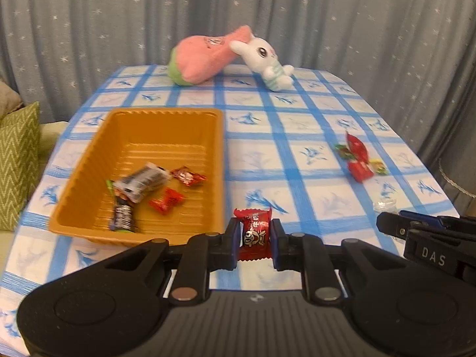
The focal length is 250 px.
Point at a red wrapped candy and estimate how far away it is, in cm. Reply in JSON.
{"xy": [255, 235], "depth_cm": 14.2}
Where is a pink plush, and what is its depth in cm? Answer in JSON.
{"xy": [200, 58], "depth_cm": 56.0}
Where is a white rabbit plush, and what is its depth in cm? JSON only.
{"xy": [266, 58], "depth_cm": 58.1}
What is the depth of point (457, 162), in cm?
102.5
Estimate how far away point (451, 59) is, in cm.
83.0
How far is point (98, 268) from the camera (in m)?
0.063
